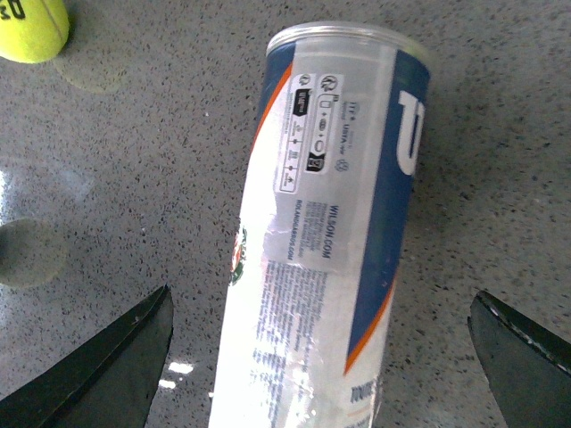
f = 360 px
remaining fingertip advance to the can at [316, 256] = 3.1 cm
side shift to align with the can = right by 0.3 cm
